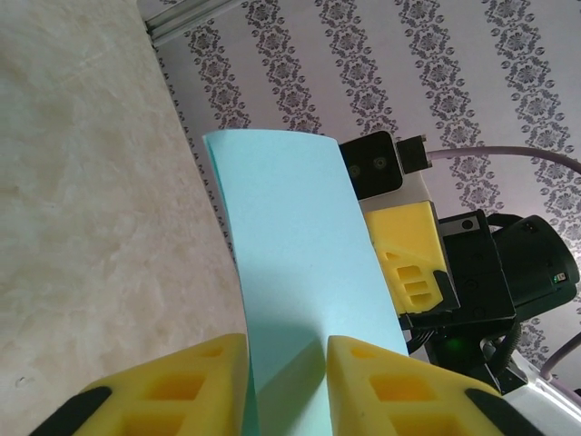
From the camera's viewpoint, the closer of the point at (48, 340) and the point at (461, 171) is the point at (48, 340).
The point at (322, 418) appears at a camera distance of 0.091 m.
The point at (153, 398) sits 0.069 m from the camera.
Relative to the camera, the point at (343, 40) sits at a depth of 0.676 m.
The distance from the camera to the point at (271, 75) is 0.713 m.
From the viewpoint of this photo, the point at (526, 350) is 0.696 m away.
